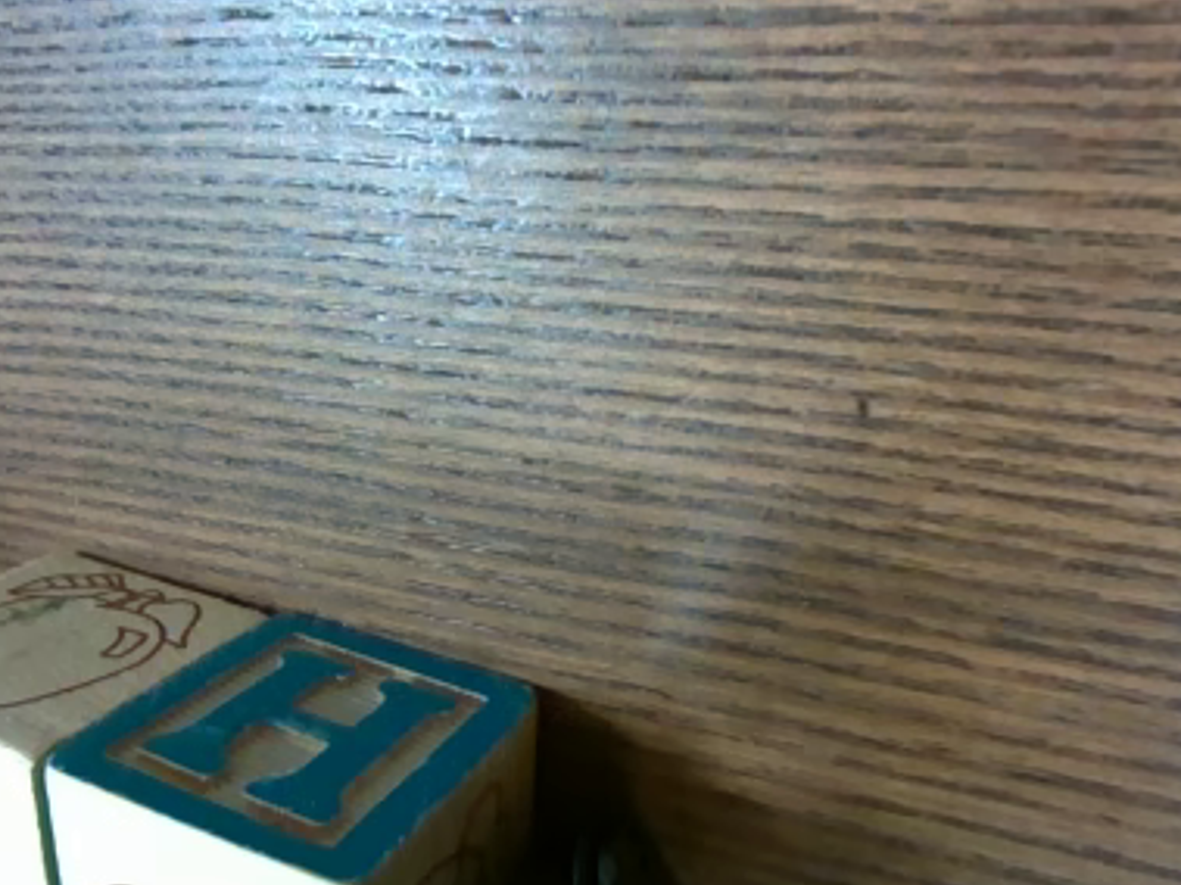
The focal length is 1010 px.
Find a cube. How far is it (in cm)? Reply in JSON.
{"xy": [288, 802], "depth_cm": 7.6}
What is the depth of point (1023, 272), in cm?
6.8
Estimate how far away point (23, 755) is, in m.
0.079
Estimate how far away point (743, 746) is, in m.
0.088
